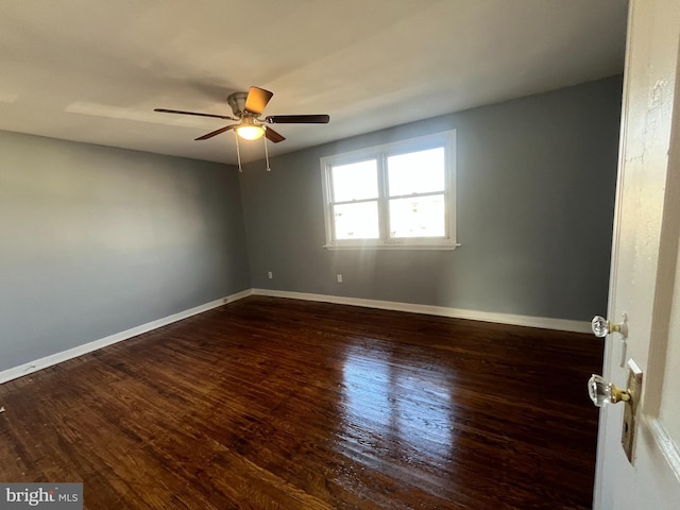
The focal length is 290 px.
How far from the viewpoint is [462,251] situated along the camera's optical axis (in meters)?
3.43

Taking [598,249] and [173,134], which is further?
[173,134]

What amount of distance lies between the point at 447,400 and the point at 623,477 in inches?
62.7

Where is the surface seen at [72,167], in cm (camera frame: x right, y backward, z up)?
(-301, -322, 99)

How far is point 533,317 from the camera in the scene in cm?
313

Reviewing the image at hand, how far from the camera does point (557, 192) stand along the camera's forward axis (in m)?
2.87

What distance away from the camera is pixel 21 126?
2721mm

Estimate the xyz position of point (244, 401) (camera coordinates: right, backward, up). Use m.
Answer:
(-0.74, -2.23, -1.14)

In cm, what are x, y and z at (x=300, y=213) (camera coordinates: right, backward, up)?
(-65, -464, 68)

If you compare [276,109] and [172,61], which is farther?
[276,109]

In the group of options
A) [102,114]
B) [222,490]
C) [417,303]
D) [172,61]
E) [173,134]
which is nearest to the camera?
[222,490]

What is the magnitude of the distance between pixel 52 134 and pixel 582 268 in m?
5.57

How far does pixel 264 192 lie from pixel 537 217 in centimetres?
396

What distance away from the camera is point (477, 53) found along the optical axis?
2.04 meters

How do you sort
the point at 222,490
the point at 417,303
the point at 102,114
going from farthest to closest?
the point at 417,303 > the point at 102,114 > the point at 222,490

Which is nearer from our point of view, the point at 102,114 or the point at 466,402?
the point at 466,402

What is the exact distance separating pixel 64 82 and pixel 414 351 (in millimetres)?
3528

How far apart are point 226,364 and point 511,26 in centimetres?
347

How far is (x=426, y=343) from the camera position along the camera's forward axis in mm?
2949

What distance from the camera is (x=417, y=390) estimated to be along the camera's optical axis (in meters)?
2.21

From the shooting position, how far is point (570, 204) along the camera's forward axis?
2.83m

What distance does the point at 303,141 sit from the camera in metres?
4.00

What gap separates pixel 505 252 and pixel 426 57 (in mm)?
2160
